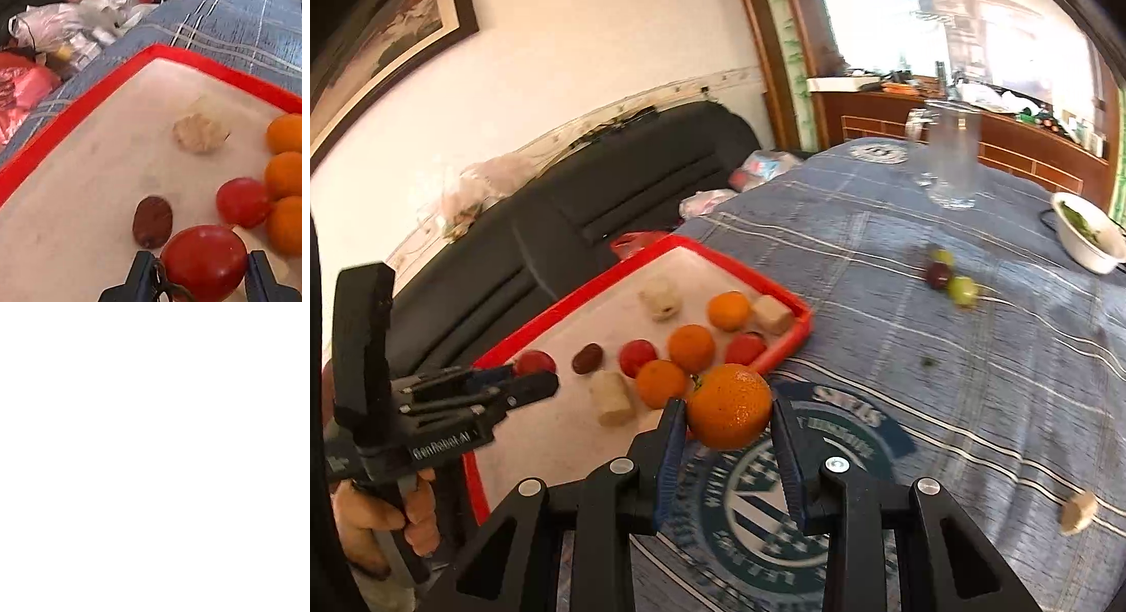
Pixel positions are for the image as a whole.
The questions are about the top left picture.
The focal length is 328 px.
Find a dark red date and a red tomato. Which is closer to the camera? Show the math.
Dark red date: pixel (153, 223), depth ≈ 16.6 cm
Red tomato: pixel (204, 265), depth ≈ 10.2 cm
Depths: 10.2 < 16.6
Closer to the camera: red tomato
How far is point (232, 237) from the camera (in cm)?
11.1
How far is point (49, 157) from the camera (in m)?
0.186
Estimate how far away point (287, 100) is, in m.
0.261
